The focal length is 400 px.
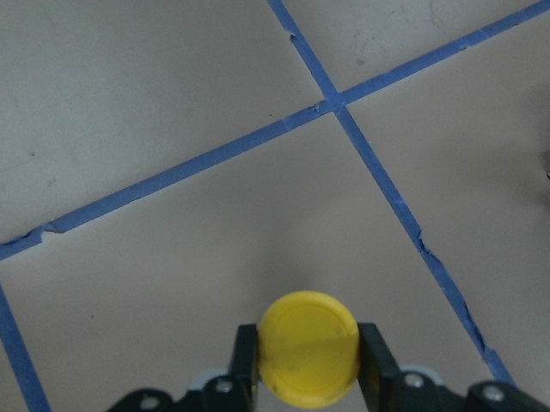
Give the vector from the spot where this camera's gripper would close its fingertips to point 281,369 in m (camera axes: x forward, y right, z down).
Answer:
(-0.017, -0.010, 0.001)

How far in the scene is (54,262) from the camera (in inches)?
9.25

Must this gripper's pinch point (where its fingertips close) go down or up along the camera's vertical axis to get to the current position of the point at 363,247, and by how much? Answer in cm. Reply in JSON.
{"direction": "up", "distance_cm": 3.2}

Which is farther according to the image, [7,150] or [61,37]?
[61,37]

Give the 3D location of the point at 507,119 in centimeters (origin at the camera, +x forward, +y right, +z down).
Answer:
(28.8, 16.8, -6.3)

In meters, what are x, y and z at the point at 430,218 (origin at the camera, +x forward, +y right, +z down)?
(0.265, 0.102, 0.008)

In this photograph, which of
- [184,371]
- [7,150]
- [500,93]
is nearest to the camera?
[184,371]

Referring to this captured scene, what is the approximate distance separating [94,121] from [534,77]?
1.042 feet

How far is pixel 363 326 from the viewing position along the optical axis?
0.502 feet

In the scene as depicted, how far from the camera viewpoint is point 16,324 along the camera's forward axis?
0.225m

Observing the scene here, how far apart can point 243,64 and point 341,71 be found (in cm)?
7.0

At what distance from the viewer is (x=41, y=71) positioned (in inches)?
10.35

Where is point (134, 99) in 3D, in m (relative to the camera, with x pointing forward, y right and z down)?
(0.265, -0.094, -0.072)

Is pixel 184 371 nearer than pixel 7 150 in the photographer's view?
Yes

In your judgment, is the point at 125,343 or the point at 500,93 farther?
the point at 500,93

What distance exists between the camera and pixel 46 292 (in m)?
0.230

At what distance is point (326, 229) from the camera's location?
256 millimetres

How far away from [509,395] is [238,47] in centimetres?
25.7

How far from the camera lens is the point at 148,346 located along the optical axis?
229 millimetres

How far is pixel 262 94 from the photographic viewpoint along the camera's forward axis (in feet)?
0.902

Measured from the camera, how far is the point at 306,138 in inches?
10.64

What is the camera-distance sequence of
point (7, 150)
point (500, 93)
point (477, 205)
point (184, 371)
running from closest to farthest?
point (184, 371), point (7, 150), point (477, 205), point (500, 93)

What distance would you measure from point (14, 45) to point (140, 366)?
226 mm

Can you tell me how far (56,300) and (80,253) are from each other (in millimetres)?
29

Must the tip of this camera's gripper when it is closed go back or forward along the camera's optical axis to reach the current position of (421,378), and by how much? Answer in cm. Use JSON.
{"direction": "back", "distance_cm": 4.7}

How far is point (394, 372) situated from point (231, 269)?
14.0cm

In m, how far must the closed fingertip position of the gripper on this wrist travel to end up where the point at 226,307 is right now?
0.088
